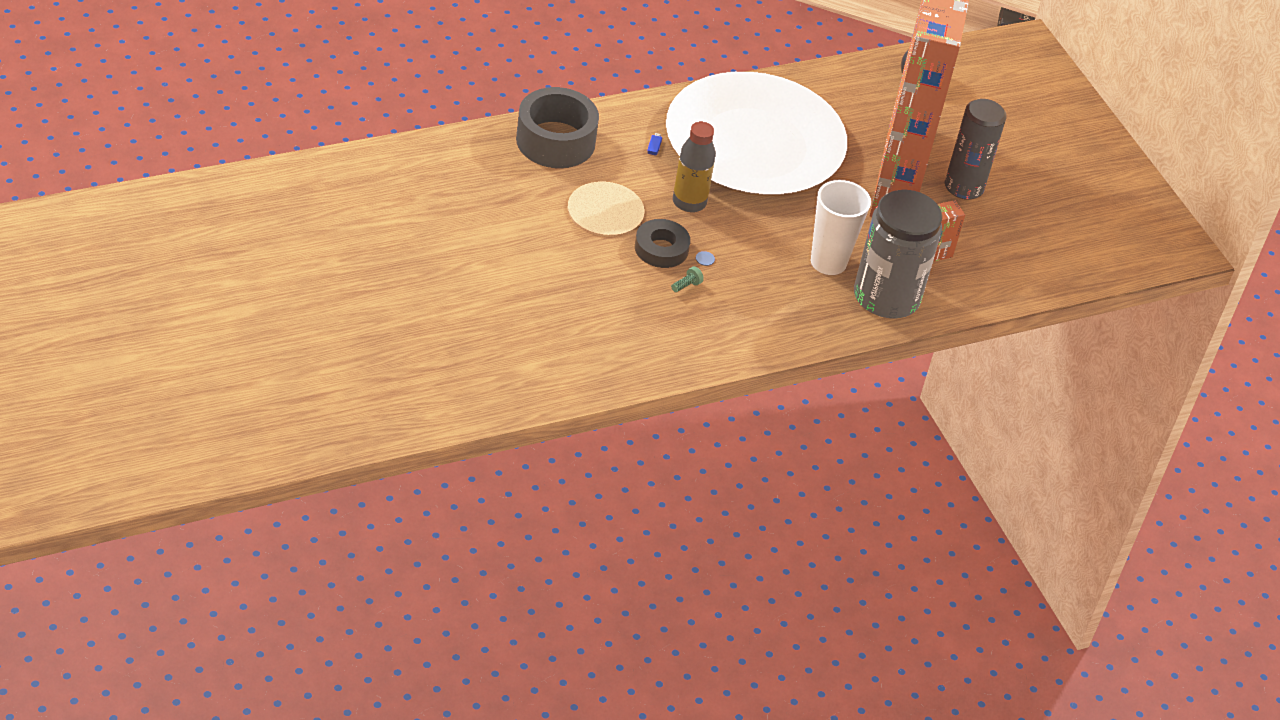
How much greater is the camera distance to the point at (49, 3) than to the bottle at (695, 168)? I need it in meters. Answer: 1.45 m
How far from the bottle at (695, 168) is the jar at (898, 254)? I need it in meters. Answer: 0.29 m
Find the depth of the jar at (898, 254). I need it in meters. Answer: 2.77 m
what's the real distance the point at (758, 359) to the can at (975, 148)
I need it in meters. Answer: 0.43 m
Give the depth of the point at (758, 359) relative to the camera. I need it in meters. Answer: 2.78 m
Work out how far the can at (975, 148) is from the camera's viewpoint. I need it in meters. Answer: 2.95 m
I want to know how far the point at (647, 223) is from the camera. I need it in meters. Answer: 2.89 m
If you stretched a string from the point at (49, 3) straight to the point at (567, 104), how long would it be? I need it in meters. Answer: 1.70 m
